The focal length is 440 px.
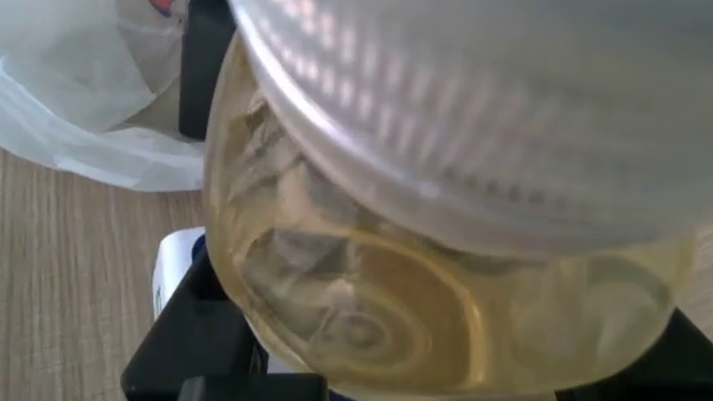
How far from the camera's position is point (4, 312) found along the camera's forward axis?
0.636ft

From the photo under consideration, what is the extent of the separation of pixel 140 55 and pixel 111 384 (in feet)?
0.746

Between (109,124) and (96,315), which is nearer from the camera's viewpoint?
(96,315)

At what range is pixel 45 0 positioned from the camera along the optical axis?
271 millimetres

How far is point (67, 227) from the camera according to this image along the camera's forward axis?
0.225 meters

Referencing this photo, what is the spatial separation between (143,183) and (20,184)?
5.9 centimetres

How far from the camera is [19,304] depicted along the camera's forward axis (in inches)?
7.78

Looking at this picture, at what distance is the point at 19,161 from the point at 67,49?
0.089m

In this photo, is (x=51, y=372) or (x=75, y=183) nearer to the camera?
(x=51, y=372)

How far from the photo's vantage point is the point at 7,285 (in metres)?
0.200

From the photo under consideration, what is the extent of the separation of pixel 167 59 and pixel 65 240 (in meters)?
0.160

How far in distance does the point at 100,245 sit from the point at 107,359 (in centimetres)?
5.9

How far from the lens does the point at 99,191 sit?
0.793 ft

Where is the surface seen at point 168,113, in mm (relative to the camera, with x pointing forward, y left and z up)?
(289, 125, 58)

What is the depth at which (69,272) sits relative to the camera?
213mm

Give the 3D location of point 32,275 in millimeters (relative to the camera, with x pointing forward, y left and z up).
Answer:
(206, 154, -35)

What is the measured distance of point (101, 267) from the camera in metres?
0.220

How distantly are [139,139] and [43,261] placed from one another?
0.075 meters

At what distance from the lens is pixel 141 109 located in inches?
10.98

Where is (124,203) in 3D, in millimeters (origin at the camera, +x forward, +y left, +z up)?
(244, 130, -1)
